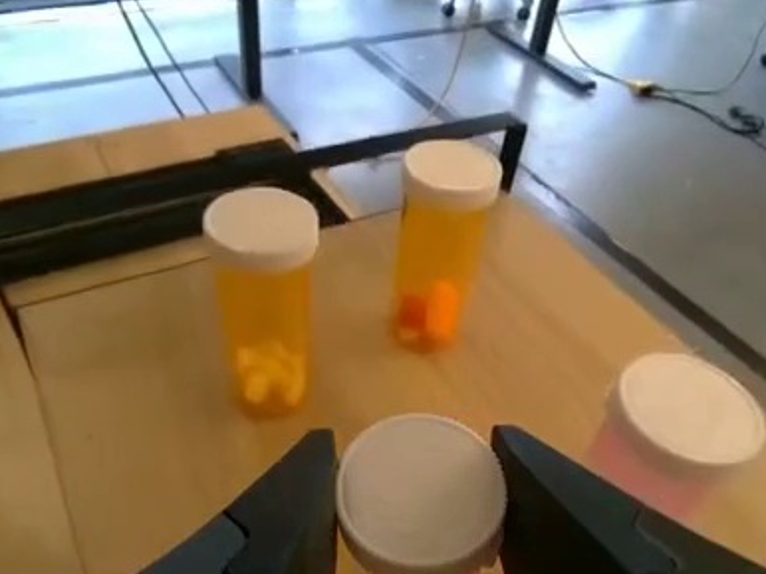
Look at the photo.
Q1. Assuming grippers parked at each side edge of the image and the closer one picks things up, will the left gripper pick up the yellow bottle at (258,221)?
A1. yes

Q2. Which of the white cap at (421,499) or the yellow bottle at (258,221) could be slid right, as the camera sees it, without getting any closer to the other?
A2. the white cap

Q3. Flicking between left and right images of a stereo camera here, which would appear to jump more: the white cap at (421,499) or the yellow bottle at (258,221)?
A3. the white cap

